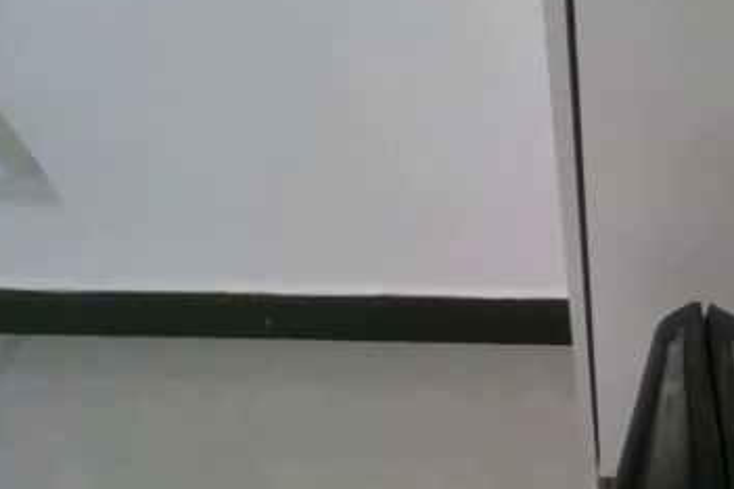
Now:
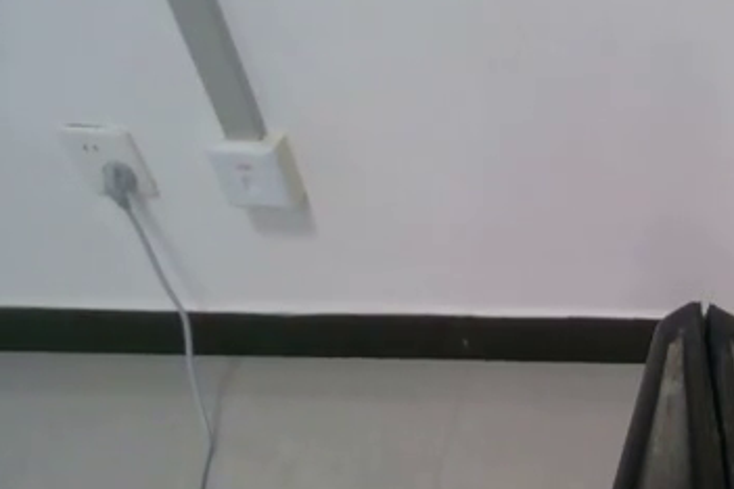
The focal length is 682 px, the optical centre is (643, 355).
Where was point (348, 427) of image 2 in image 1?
[124, 415]
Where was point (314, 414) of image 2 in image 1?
[90, 401]
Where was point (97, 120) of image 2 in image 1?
out of view
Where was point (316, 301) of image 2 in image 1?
[87, 276]
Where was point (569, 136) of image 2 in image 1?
[310, 90]
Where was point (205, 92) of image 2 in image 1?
out of view
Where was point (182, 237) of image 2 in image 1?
out of view
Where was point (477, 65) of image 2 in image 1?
[175, 4]
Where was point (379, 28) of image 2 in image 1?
out of view
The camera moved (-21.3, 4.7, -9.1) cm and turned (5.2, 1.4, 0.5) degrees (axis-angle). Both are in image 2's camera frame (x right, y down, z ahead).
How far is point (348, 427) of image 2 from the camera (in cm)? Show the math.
Same point in image 1: (124, 415)
Lens distortion: small
Without the rotation = (124, 415) rotated by (-5.2, -1.4, -0.5) degrees = (91, 485)
Shift in x = 91 - 348 = -257 px
Pixels from centre = 91 - 643 = -552 px
Depth = (focal length * move right - pixels from centre * move ahead) / shift = (682 * (-21.3) - (-552) * (-9.1)) / (-257) = (-14526.6 - 5023.2) / (-257) = -19549.8 / (-257) = 76.1 cm
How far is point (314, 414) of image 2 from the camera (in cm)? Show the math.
Same point in image 1: (90, 401)
Lens distortion: small
Without the rotation = (90, 401) rotated by (-5.2, -1.4, -0.5) degrees = (56, 470)
Shift in x = 56 - 314 = -258 px
Pixels from centre = 56 - 643 = -587 px
Depth = (focal length * move right - pixels from centre * move ahead) / shift = (682 * (-21.3) - (-587) * (-9.1)) / (-258) = (-14526.6 - 5341.7) / (-258) = -19868.3 / (-258) = 77.0 cm
